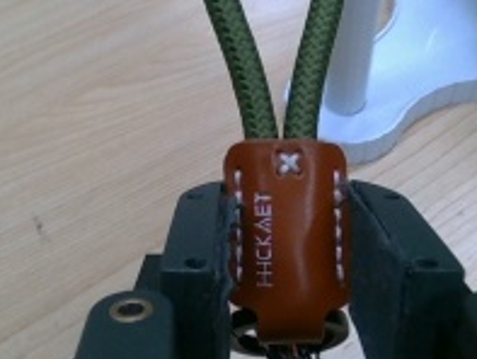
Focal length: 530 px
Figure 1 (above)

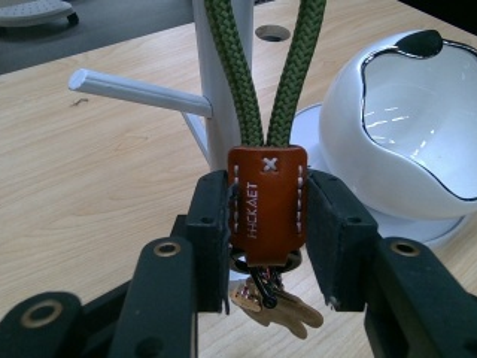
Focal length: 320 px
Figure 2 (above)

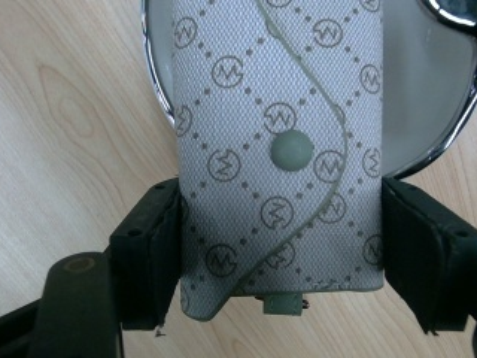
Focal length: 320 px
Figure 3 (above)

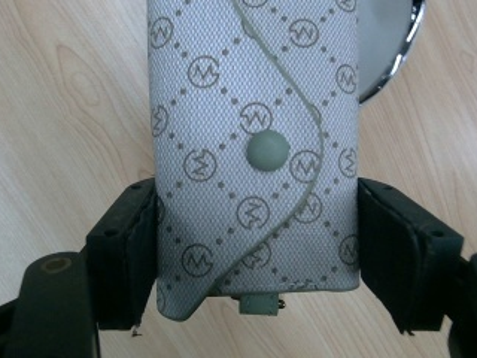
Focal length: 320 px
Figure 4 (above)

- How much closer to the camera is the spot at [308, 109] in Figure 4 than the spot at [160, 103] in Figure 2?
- 2.7 cm
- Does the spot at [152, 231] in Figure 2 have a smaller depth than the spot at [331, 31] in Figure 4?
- no
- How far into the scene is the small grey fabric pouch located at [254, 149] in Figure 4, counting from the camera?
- 8.3 cm
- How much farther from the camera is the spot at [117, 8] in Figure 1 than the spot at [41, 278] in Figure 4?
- 26.1 cm
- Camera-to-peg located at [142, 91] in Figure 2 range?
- 10.5 cm
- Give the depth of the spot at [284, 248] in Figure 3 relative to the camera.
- 8.7 cm
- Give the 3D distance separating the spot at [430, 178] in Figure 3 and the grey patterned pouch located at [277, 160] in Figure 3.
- 19.8 cm
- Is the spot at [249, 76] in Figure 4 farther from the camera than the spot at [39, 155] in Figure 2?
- no
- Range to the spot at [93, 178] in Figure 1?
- 25.1 cm
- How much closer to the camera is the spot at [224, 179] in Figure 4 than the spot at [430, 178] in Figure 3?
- 14.8 cm
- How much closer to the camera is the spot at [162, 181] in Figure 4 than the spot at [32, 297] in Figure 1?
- 13.1 cm
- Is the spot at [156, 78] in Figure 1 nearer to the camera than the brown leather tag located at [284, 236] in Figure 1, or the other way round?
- the brown leather tag located at [284, 236] in Figure 1
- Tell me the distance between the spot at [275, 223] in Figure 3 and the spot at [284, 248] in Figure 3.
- 0.7 cm
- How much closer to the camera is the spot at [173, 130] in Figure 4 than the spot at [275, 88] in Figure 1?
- 19.2 cm
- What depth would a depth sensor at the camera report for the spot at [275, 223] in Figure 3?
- 8.6 cm
